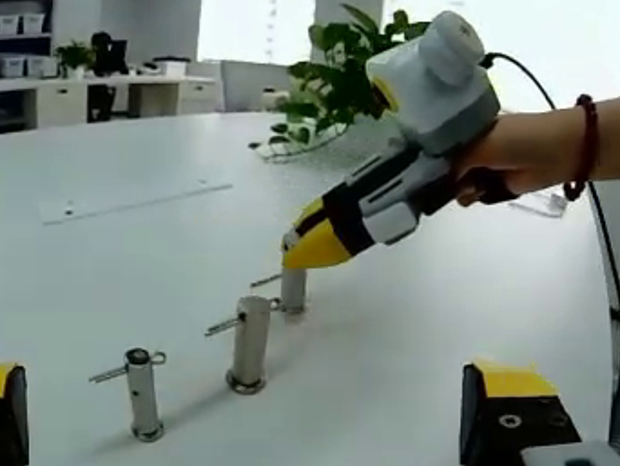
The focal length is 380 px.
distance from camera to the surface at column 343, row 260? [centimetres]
26.6 cm
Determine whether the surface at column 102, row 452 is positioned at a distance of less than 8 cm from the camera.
no
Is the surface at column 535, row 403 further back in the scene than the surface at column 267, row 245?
no
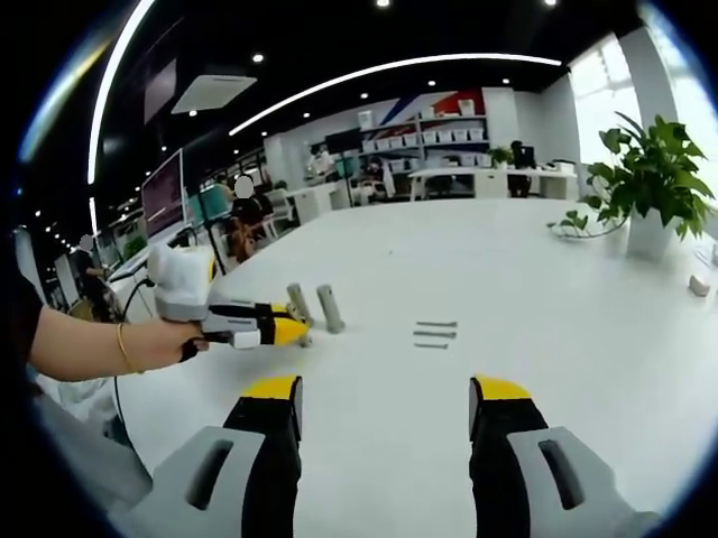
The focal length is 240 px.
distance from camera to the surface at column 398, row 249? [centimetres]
54.3 cm
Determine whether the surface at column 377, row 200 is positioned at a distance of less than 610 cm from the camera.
yes
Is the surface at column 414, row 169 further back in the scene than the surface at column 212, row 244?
yes
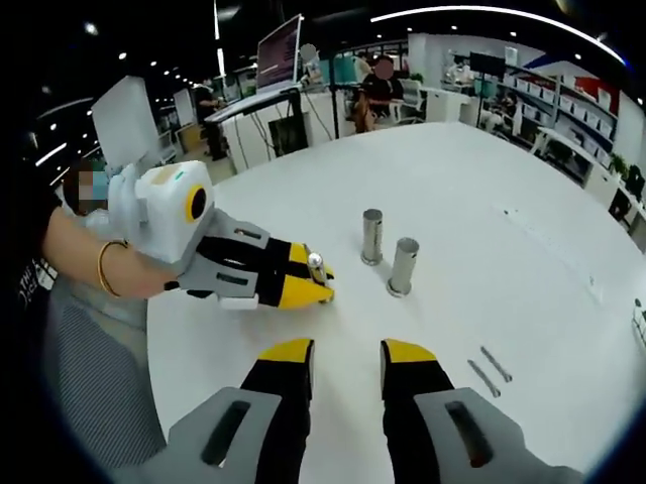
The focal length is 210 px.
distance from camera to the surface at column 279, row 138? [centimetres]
204.5 cm
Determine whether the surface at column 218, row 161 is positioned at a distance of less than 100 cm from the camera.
no
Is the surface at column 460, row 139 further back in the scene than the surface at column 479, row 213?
yes
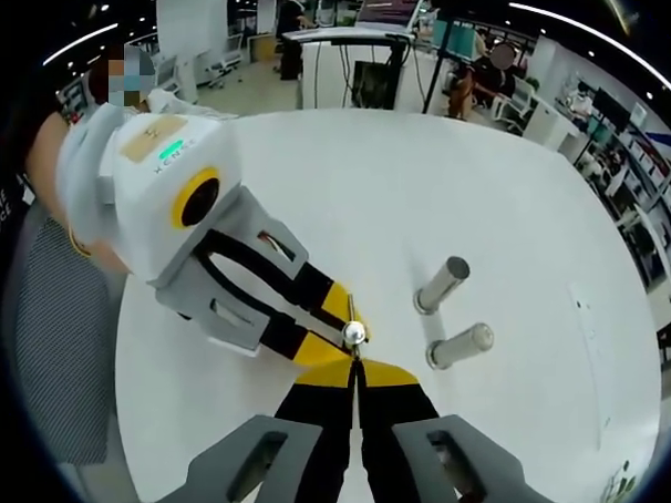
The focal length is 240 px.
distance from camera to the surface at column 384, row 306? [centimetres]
19.8 cm
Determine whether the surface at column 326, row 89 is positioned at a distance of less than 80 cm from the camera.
no
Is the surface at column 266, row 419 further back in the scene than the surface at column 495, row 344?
no
